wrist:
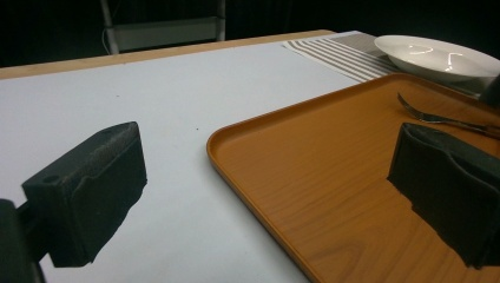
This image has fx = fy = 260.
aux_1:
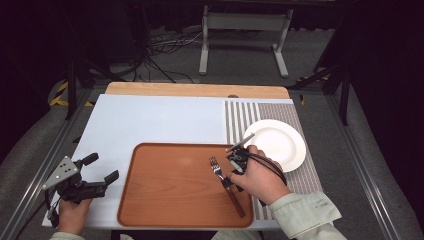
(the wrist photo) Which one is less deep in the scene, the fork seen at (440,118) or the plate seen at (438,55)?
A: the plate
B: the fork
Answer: B
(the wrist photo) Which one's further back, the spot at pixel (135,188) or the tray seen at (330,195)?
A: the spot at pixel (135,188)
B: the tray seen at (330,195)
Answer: B
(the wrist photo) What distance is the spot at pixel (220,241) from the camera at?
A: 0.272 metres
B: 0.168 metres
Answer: B
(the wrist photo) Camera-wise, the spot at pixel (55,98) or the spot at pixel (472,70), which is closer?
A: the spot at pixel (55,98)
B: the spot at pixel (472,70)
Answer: A
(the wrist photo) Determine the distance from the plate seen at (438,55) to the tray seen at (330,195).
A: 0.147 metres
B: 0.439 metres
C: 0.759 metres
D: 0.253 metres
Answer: B
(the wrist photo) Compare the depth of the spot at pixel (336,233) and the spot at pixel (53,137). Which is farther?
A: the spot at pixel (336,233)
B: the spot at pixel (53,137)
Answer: B
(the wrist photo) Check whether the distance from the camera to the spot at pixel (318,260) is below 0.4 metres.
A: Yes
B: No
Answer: A
